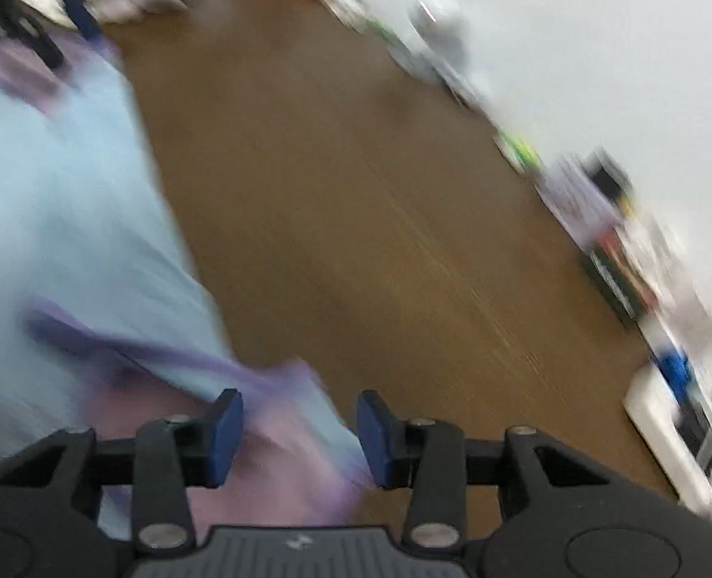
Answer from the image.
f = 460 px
How far apart, point to point, are the point at 581,241 and the garment at 53,214? Round it.
0.54 meters

How far away does the point at 13,92 sit from the point where this was shot? Round it.
0.27 meters

How far away from the viewer does the garment at 53,214 sit? Round it.
0.23 meters

How far are the point at 13,92 and the point at 467,552 from each other? Round it.
0.40 meters

Depth estimate for the point at 595,351, please. Round it.
0.40 meters

So how far away from us is the point at 13,401 in this picture? Round it.
0.16 meters

Range to the point at 594,123? Round it.
0.55 meters

